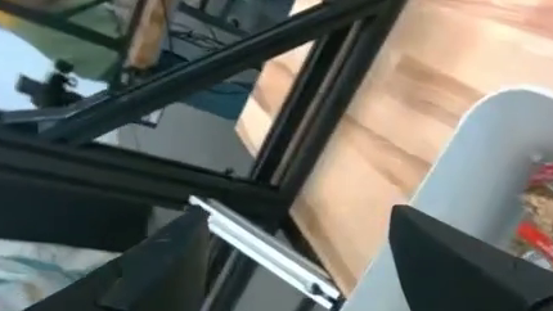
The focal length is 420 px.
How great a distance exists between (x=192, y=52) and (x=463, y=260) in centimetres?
139.5

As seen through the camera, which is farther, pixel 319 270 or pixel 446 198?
pixel 319 270

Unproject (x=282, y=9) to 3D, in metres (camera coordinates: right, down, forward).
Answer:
(0.024, -0.640, 1.840)

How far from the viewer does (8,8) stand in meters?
1.279

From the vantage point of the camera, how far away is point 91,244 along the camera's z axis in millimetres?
2961

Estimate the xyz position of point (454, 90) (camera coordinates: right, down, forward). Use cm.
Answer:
(12.7, -4.7, 30.2)

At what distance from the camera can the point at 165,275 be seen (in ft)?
0.234

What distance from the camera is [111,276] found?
68 millimetres

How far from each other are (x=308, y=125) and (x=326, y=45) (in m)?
0.080

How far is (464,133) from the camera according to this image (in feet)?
0.640

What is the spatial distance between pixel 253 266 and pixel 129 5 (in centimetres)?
122.5

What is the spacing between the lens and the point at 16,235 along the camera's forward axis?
271.1 centimetres

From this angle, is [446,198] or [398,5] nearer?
[446,198]

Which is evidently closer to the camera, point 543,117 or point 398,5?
point 543,117

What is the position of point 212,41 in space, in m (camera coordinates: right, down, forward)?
(-0.223, -0.398, 1.461)

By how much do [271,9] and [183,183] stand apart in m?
1.702

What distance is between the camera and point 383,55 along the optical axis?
371mm

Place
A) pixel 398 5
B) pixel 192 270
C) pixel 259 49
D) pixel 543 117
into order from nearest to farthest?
pixel 192 270, pixel 543 117, pixel 259 49, pixel 398 5

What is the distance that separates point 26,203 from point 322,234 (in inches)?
116.61

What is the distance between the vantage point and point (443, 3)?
33.0 centimetres

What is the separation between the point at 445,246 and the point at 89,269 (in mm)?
3064

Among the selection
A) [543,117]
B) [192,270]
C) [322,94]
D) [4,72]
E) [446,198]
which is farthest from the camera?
[4,72]

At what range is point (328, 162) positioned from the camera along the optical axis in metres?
0.399
